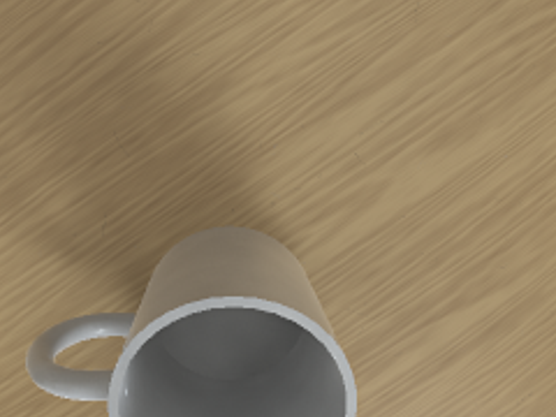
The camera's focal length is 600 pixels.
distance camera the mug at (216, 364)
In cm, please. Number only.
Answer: 25.9
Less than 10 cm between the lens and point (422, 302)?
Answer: no
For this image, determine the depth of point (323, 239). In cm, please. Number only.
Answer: 25.8
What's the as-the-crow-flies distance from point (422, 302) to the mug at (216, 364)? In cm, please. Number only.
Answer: 9.6
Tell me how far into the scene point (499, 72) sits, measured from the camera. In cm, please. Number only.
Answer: 25.3
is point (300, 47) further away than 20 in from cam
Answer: no
